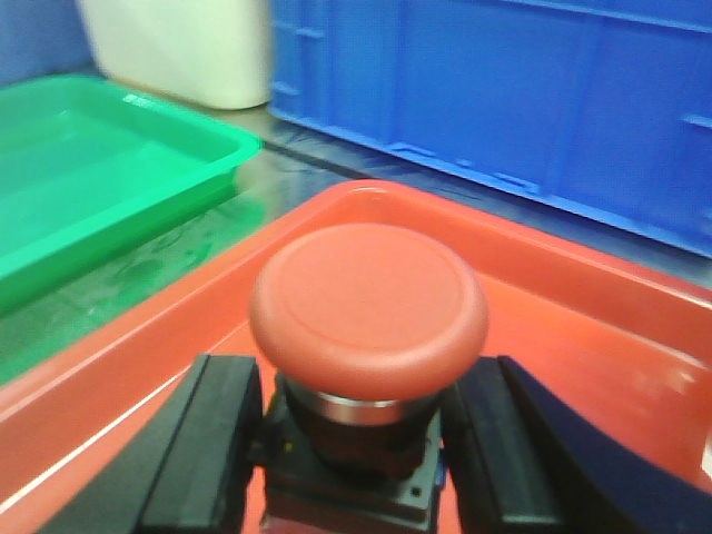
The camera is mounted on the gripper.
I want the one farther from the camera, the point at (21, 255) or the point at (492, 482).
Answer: the point at (21, 255)
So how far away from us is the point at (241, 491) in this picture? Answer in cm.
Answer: 9.0 cm
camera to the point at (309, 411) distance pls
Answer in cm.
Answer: 9.4 cm
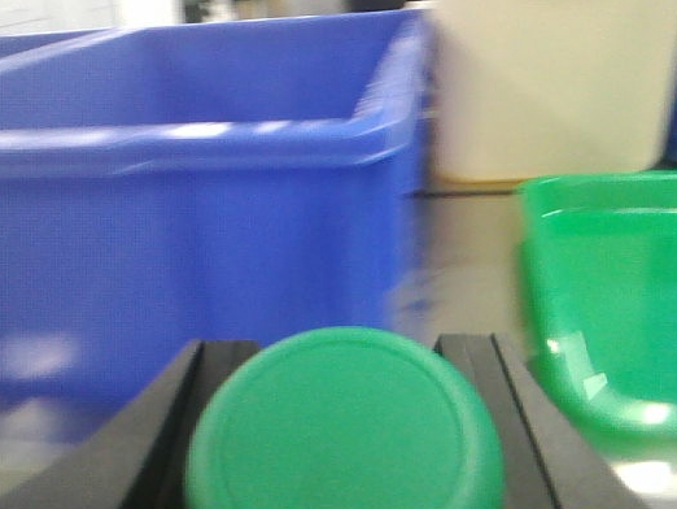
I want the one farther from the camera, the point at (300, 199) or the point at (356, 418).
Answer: the point at (300, 199)
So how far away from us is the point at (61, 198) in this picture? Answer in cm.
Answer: 31.1 cm
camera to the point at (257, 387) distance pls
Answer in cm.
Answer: 8.5 cm
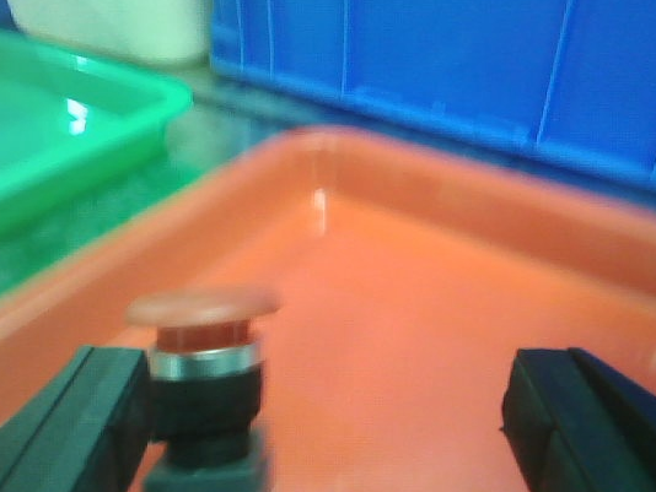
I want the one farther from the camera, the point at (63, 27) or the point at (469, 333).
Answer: the point at (63, 27)
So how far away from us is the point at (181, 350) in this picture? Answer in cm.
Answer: 17.2 cm
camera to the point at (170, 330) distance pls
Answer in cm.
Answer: 18.0 cm
